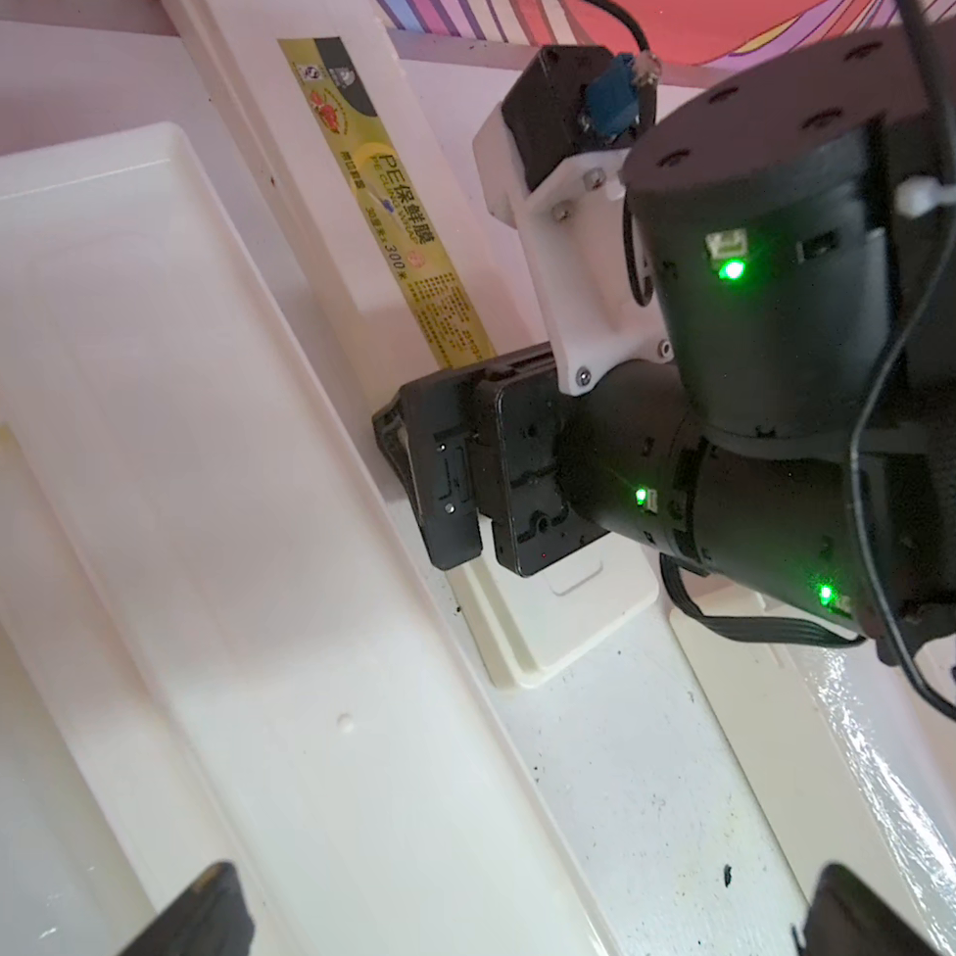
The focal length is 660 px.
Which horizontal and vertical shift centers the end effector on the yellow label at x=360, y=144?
Left: 61 mm and up: 98 mm
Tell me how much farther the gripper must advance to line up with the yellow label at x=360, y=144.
230 mm
